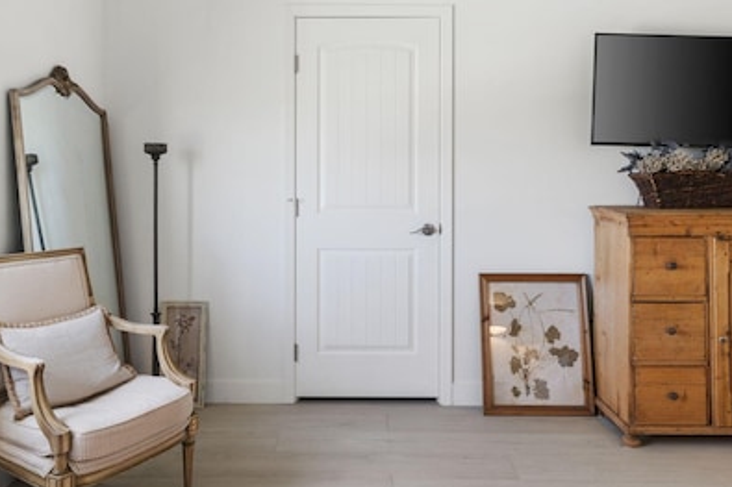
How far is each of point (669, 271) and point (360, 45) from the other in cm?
189

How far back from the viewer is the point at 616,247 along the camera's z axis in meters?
3.23

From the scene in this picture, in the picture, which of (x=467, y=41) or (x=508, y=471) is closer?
(x=508, y=471)

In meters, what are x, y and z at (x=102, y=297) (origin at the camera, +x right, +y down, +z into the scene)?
(-1.29, 0.26, 3.28)

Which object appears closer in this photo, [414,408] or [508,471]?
[508,471]

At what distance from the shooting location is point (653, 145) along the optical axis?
3.29 metres

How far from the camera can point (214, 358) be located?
3.66 metres

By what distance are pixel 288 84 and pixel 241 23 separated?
16.3 inches

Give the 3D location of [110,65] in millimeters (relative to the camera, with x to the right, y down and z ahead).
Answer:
(-1384, -963, 3511)

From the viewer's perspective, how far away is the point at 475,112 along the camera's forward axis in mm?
3557

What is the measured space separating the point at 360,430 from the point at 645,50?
2368mm

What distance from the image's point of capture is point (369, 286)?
366 cm

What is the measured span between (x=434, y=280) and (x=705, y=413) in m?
1.39

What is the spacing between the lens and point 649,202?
3.30m

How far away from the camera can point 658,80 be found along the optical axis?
132 inches

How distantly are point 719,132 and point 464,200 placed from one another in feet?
4.34

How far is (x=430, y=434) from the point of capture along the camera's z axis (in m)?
3.29

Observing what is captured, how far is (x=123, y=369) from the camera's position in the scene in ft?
8.65

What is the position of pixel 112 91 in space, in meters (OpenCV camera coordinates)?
(-1.37, -0.82, 3.52)

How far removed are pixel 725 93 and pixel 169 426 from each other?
3030 mm

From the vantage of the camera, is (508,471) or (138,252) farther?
(138,252)
